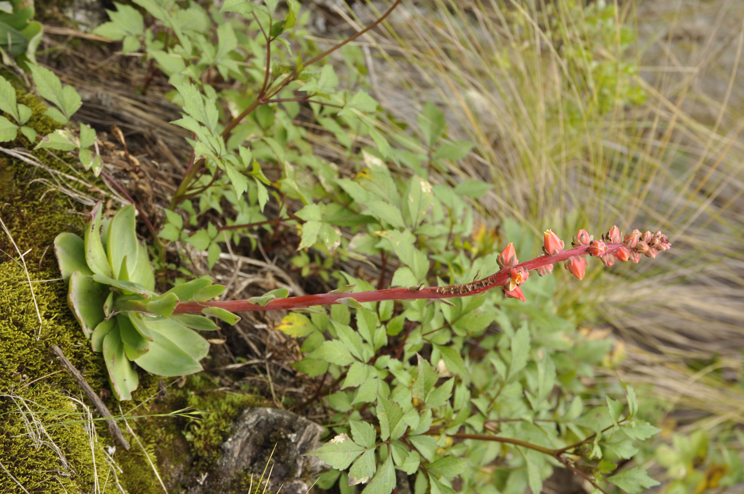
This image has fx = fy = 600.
- I want to know how far the reddish flower stem at <390, 292> is from the brown stick at <92, 398>. I need it in meters. Just the number.
= 0.213
- Work out whether the echeveria plant at <132, 303> or the flower cluster at stalk tip is the more distant one.
= echeveria plant
- Which is the more distant of the brown stick at <92, 398> and the reddish flower stem at <390, 292>?
= brown stick
- I'm trying to figure out if the fleshy green leaf at <96, 245> or the red flower stalk at <480, 286> is closer to the camera. Which?
= red flower stalk
- The point at <193, 260> — depth? I need it in meters. Just the number.
= 0.502
- Please report the distance between the lens and the point at <272, 369>. I need it in meters. Just the number.
= 0.508
